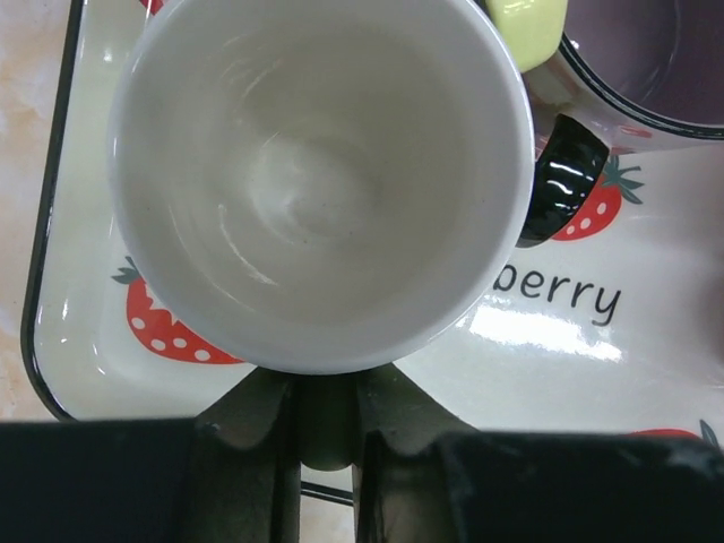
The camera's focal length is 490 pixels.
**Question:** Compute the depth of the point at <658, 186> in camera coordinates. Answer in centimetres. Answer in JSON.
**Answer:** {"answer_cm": 19.8}

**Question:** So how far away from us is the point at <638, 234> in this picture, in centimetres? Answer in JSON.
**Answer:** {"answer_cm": 20.1}

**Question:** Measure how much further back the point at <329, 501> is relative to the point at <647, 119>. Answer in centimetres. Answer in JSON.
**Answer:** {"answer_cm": 10.7}

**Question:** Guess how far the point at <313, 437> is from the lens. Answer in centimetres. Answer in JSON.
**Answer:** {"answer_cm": 10.5}

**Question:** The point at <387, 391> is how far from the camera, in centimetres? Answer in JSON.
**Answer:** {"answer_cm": 9.2}

